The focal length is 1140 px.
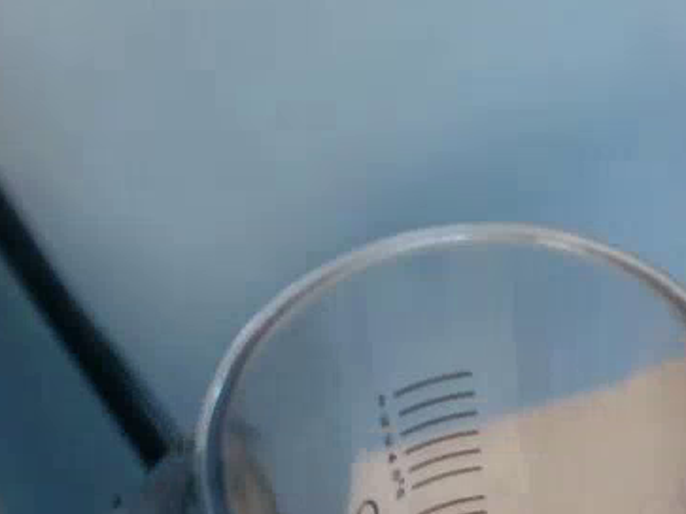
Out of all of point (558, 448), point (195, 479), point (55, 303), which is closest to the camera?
point (195, 479)

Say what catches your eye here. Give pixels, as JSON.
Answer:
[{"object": "measuring glass", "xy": [484, 441]}]

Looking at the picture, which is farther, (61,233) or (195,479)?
(61,233)

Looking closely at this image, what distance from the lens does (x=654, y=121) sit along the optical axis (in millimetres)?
1095

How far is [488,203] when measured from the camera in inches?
45.42

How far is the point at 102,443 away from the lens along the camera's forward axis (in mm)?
1315

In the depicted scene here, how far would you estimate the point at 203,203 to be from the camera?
1206 mm

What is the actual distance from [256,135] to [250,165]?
34 mm

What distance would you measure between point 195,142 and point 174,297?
0.600 feet

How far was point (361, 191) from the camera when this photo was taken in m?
1.170

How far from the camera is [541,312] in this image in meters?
0.127

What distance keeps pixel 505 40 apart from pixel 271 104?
23.9 centimetres

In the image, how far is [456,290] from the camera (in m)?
0.129

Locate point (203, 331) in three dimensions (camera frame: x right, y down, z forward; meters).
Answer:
(-0.151, 0.081, 1.258)

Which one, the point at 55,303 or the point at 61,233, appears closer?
the point at 55,303

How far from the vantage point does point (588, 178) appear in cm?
112.8

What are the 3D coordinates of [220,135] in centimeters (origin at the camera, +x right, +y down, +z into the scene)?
(-12.2, -12.2, 116.9)

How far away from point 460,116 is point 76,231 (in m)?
0.427
